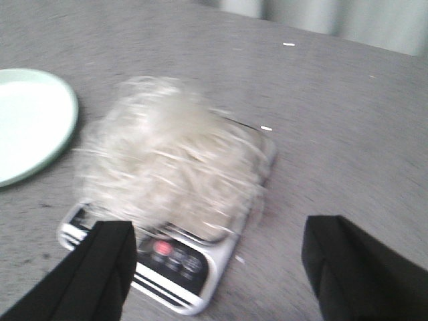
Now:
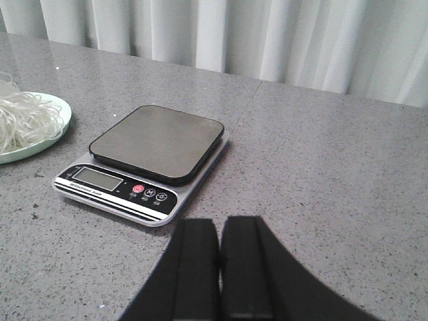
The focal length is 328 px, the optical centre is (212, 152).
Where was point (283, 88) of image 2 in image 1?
[338, 47]
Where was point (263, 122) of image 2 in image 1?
[312, 111]
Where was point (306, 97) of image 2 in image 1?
[367, 64]
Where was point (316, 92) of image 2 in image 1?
[380, 55]
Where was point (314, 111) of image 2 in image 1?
[377, 90]
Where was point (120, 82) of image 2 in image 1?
[132, 40]
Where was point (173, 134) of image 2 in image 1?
hidden
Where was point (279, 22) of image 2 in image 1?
out of view
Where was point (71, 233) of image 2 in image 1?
hidden
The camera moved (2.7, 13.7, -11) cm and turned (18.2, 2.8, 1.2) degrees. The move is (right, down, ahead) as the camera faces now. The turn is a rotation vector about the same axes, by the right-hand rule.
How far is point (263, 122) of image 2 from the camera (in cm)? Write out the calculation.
Same point in image 1: (312, 111)
Lens distortion: small
Without the rotation = (312, 111) rotated by (-18.2, -2.8, -1.2) degrees = (296, 214)
Disparity in y = 214 - 122 = 92 px
Pixels from centre = 214 - 152 = 62 px
Depth = (focal length · move down - pixels from centre · move ahead) / disparity = (328 · 13.7 - 62 · (-11)) / 92 = (4493.6 - (-682)) / 92 = 5175.6 / 92 = 56.3 cm
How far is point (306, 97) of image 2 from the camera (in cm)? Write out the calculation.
Same point in image 1: (367, 64)
Lens distortion: small
Without the rotation = (367, 64) rotated by (-18.2, -2.8, -1.2) degrees = (342, 168)
Disparity in y = 168 - 97 = 71 px
Pixels from centre = 168 - 152 = 16 px
Depth = (focal length · move down - pixels from centre · move ahead) / disparity = (328 · 13.7 - 16 · (-11)) / 71 = (4493.6 - (-176)) / 71 = 4669.6 / 71 = 65.8 cm
